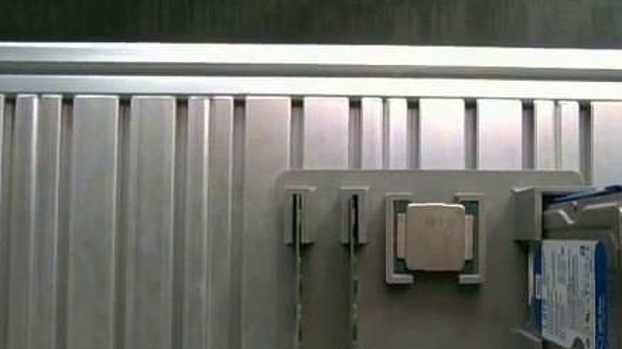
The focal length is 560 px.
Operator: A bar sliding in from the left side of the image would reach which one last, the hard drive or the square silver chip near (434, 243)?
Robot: the hard drive
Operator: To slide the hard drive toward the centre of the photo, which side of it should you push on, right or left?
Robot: right
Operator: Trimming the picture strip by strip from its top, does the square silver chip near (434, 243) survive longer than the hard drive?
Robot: no
